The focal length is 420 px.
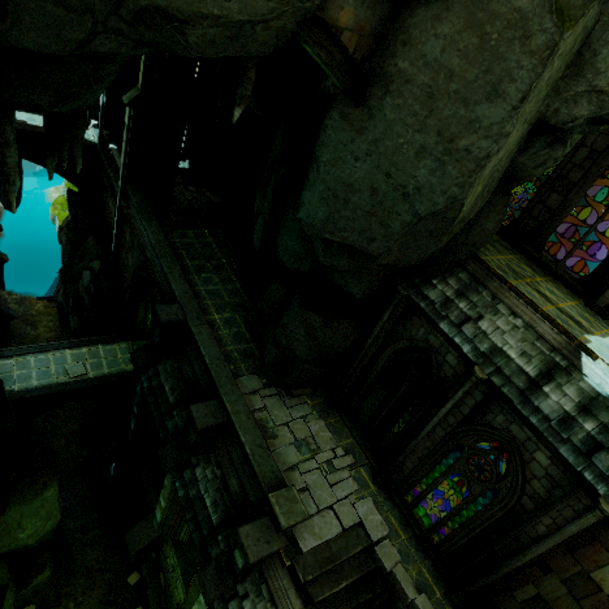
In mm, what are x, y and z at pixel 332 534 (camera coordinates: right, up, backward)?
(786, -6648, -12372)

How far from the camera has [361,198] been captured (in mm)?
9996

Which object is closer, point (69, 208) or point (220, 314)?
point (220, 314)

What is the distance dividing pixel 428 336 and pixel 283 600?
812 cm

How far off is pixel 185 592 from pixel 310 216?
14855mm

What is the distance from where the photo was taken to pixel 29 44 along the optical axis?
4833 millimetres

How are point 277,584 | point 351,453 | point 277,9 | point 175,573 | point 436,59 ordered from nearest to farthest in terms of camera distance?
1. point 277,9
2. point 436,59
3. point 277,584
4. point 351,453
5. point 175,573

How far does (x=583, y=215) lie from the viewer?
26.5 meters

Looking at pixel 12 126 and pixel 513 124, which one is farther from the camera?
pixel 513 124

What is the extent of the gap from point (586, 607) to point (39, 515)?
17.1 m

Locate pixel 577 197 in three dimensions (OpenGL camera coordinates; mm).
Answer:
(8061, 3205, -12518)

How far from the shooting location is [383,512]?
531 inches

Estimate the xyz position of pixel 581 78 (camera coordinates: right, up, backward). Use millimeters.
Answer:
(5396, 4430, -8178)

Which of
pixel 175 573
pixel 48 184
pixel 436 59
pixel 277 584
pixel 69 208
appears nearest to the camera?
pixel 436 59

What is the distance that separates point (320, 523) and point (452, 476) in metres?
7.92

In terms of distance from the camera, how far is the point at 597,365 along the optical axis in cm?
1001

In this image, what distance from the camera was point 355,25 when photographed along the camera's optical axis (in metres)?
7.41

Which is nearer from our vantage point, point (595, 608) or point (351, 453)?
point (595, 608)

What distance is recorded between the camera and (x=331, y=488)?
13.4 m

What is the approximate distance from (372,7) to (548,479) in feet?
35.2

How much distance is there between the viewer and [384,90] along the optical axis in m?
8.21

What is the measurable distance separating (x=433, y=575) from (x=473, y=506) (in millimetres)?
5543

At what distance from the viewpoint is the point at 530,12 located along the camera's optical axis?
696cm
